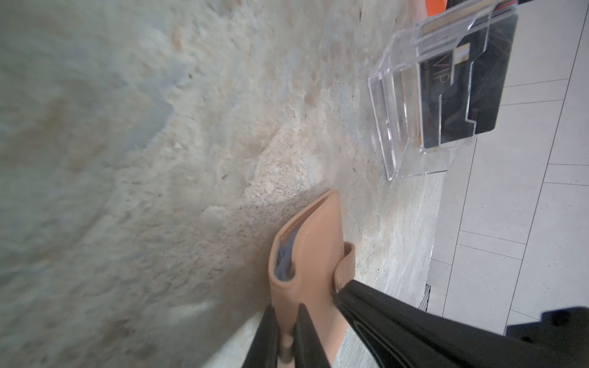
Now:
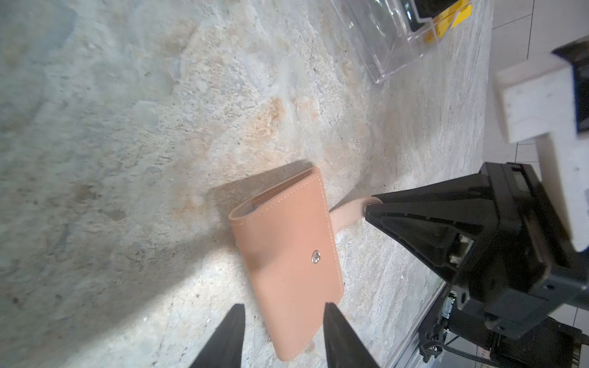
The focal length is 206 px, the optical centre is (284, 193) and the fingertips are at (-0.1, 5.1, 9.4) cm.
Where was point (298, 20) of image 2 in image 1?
[351, 126]
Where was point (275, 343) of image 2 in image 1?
out of view
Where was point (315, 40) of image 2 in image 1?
[358, 143]
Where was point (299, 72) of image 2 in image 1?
[343, 172]
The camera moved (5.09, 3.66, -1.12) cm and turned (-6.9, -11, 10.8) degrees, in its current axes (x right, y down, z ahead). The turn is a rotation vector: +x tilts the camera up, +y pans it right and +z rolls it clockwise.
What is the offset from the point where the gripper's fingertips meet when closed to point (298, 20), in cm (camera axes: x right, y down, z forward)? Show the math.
In image 1: (351, 126)
Lens distortion: small
With the camera's turn undone = (351, 126) rotated by (6.9, 11, -10.8) degrees = (384, 73)
Shift in x = 384 - 298 = 86 px
Pixels from centre = 384 - 284 = 100 px
Depth = (focal length · move right - pixels from centre · move ahead) / shift = (206 · 5.09 - 100 · (-1.12)) / 86 = (1048.54 - (-112)) / 86 = 1160.54 / 86 = 13.5 cm
Right of the camera ≈ 0.9 cm
Down from the camera ≈ -10.7 cm
From the fingertips = (right, down, depth) - fingertips = (0.9, -10.7, 13.5) - (-0.1, 5.1, 9.4) = (1.0, -15.8, 4.1) cm
Would the fingertips close on that exact spot? no
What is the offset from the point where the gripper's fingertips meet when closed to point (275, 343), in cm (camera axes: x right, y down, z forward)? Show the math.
In image 1: out of view, so can't triangulate
Estimated depth ≈ 13.9 cm
Right of the camera ≈ -0.6 cm
Down from the camera ≈ 9.4 cm
From the fingertips = (right, down, depth) - fingertips = (-0.6, 9.4, 13.9) - (-0.1, 5.1, 9.4) = (-0.5, 4.3, 4.5) cm
Would the fingertips close on that exact spot? no
